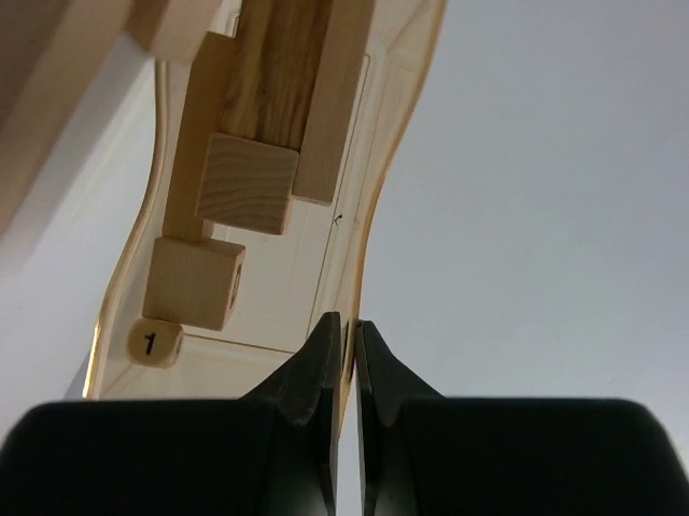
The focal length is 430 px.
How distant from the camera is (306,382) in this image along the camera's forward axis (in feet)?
0.28

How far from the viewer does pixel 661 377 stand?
715mm

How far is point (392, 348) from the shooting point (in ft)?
2.29

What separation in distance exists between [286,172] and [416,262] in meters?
0.56

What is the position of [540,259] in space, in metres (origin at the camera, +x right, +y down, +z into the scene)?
(0.293, -0.006, 0.656)

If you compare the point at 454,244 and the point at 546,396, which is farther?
the point at 546,396

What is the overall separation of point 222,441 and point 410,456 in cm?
1.4

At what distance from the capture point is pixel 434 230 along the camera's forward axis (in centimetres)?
65.2

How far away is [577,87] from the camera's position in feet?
1.97

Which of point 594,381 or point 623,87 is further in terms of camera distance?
point 594,381

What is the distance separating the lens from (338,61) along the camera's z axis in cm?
11.2

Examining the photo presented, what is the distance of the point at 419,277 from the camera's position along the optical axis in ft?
2.20

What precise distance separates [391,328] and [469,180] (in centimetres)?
26.3

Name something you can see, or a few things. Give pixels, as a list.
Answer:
- pale wooden tray (401,129)

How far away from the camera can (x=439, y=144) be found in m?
0.62

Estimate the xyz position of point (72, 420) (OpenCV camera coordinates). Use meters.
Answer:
(-0.022, 0.012, 0.033)

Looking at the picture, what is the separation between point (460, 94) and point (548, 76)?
0.426ft

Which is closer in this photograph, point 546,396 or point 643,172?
point 643,172
